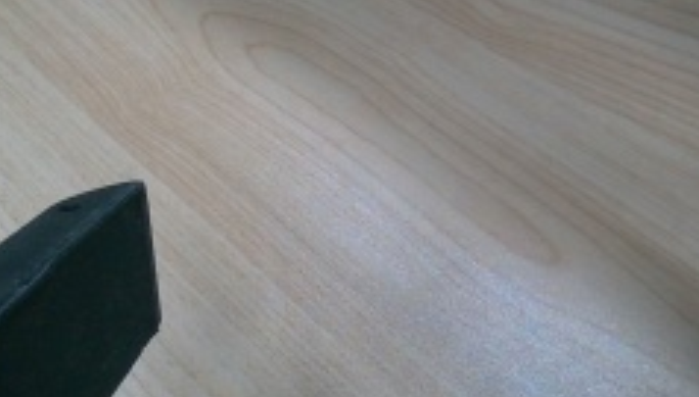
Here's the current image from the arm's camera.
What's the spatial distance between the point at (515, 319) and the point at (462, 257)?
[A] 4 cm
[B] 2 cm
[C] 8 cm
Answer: B
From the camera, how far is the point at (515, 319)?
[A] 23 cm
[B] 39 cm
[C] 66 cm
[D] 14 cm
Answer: D
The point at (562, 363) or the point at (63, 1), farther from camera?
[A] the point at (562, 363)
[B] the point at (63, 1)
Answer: B
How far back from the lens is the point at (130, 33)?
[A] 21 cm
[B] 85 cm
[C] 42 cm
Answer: A
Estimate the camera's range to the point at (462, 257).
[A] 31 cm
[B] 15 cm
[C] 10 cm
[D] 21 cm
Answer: B
